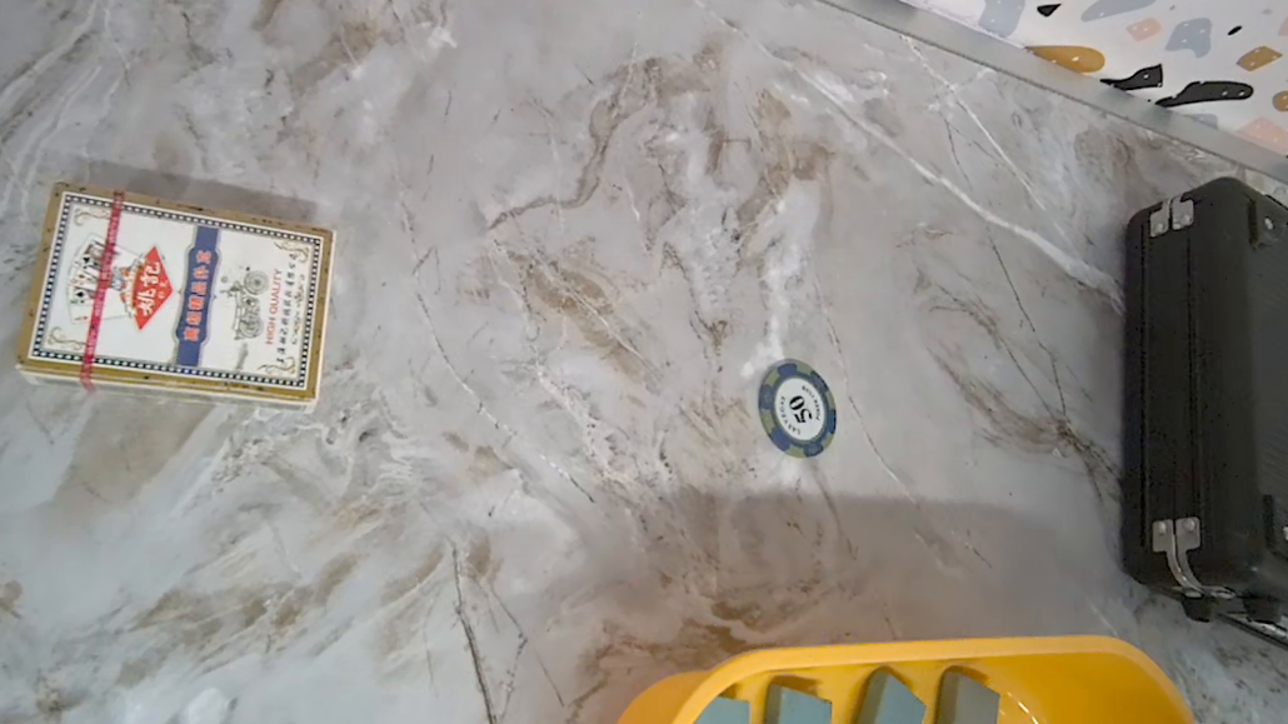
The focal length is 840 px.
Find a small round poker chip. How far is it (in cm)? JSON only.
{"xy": [794, 395], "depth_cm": 37.4}
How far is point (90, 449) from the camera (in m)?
0.269
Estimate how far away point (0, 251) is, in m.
0.275
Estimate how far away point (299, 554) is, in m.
0.284
